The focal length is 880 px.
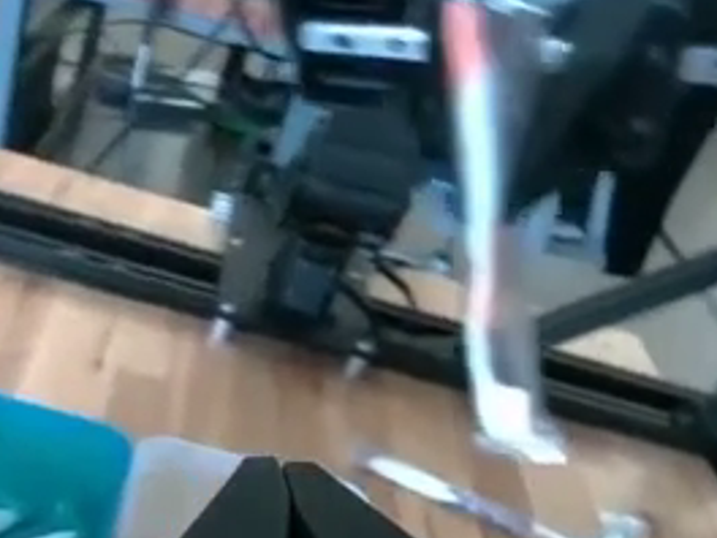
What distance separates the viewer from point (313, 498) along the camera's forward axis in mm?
92

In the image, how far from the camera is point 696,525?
0.675m

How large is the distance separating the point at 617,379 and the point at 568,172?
540 millimetres

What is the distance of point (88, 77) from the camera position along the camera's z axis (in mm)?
2662

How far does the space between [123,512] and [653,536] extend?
1.345ft

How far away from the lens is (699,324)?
297.6 cm

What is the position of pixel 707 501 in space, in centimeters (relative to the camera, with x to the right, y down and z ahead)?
(26.1, 17.9, 70.9)

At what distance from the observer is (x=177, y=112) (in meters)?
2.788

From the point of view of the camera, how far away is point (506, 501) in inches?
24.18

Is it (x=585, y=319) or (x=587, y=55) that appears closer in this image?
(x=587, y=55)

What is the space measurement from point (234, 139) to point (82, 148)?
523 millimetres

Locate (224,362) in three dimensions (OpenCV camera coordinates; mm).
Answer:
(-99, 68, 632)

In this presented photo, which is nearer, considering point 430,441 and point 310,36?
point 310,36

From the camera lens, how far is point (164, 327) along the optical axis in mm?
645

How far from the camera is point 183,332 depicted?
2.123 feet

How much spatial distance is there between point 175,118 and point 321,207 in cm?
227.0
